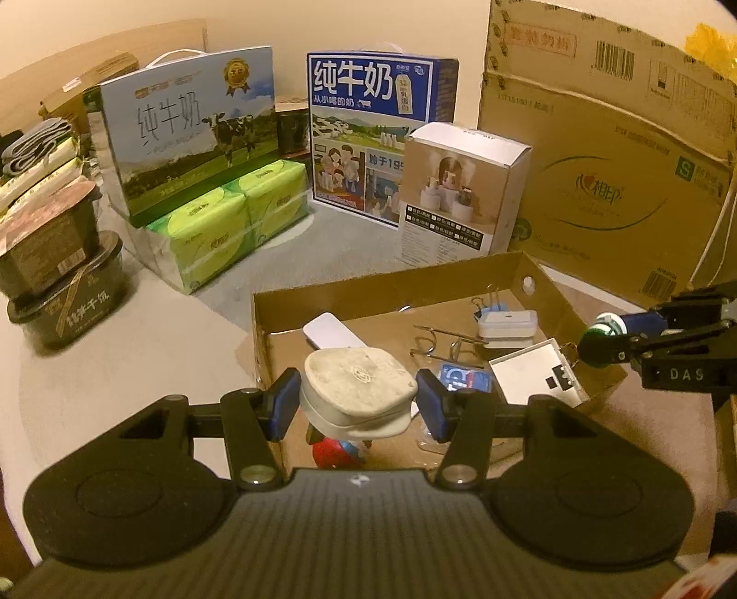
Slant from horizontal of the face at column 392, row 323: 2°
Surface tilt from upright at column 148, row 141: 0°
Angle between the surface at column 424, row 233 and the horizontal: 90°
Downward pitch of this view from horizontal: 43°
